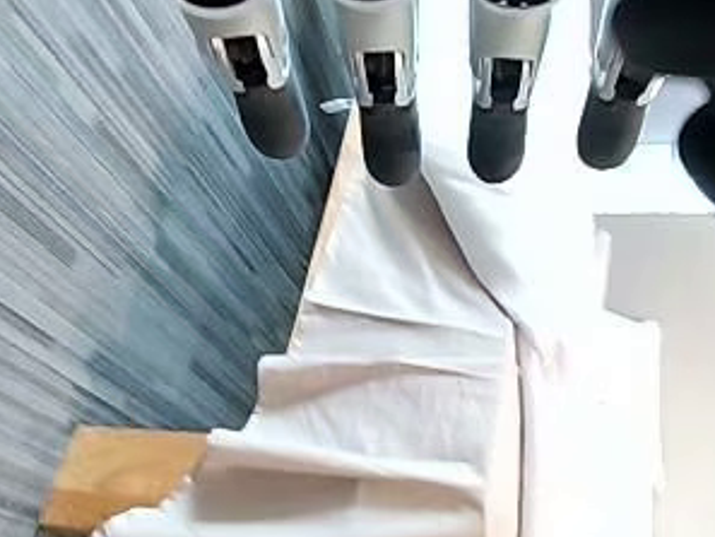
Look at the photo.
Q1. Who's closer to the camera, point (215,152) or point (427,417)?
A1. Point (427,417).

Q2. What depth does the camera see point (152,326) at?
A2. 106.0 cm.

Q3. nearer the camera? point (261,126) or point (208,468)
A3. Point (261,126).

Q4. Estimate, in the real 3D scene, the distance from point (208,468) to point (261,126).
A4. 72.2 cm.

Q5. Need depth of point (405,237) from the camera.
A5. 93.9 cm.

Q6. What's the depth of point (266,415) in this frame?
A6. 86.8 cm.

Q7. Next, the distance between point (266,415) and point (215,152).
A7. 46.1 cm.

